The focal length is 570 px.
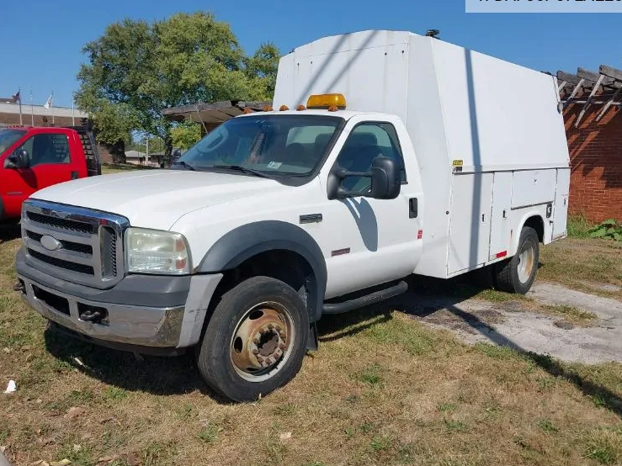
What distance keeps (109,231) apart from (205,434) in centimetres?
137

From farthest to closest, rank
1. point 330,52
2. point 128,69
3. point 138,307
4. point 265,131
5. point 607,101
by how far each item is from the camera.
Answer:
1. point 128,69
2. point 607,101
3. point 330,52
4. point 265,131
5. point 138,307

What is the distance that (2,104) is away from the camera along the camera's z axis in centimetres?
6214

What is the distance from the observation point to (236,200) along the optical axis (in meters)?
3.75

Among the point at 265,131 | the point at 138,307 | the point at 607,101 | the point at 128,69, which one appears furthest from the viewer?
the point at 128,69

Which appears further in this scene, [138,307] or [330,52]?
[330,52]

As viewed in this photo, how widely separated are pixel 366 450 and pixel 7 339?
3.31 m

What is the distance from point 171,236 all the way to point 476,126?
3.63 metres

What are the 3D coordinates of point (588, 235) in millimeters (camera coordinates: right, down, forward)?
(5999, 45, 12303)

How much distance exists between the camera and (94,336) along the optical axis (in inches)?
138

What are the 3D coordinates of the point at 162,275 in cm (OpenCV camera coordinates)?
(-89, 25, 339)

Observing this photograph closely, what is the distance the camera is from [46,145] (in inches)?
372

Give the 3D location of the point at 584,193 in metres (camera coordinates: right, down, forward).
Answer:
(6.18, -0.88, 12.87)

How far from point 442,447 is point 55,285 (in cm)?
264

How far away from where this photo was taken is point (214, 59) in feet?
117

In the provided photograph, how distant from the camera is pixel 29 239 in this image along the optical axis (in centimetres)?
416

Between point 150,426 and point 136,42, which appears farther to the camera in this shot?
point 136,42

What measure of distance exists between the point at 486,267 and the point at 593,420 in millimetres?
3431

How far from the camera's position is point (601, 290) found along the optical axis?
25.1 feet

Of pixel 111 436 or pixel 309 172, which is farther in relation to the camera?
pixel 309 172

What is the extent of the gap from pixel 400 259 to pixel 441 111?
4.55 feet

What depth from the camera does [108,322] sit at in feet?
11.2

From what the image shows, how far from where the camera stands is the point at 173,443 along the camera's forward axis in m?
3.39
